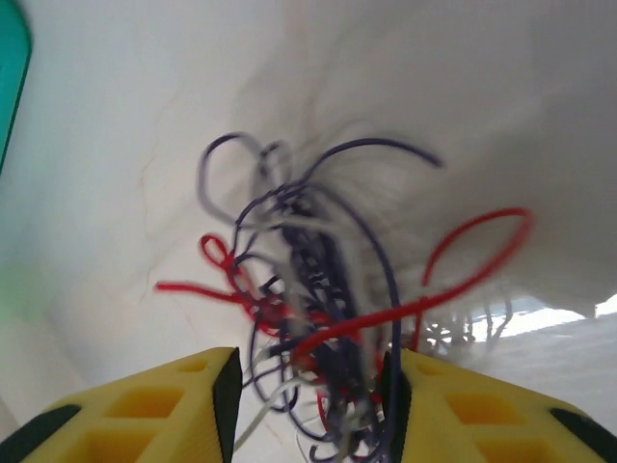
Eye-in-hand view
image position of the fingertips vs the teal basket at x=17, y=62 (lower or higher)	lower
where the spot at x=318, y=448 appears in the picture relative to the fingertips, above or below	below
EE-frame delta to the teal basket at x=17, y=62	14.9 centimetres to the left, 6.3 centimetres up, 13.8 centimetres forward
